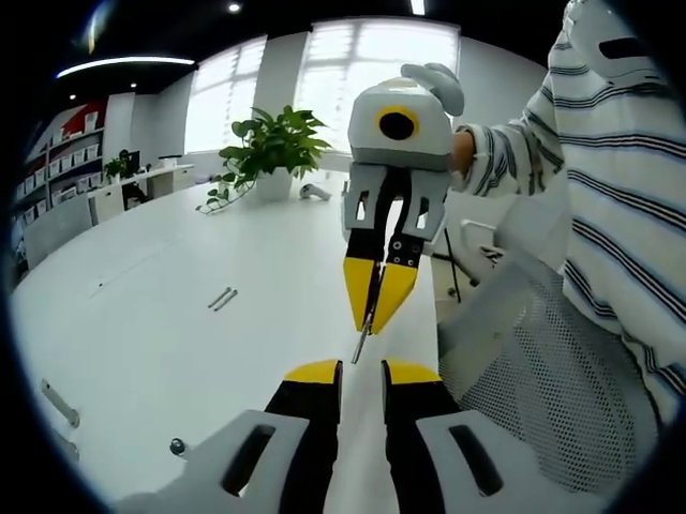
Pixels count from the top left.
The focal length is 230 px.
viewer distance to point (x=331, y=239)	53.1 cm
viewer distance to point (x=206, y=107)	232.2 cm
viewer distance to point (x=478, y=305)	26.0 cm
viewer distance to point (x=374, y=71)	175.8 cm
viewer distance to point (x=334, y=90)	194.0 cm
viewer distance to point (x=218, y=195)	58.4 cm
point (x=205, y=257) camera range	37.7 cm
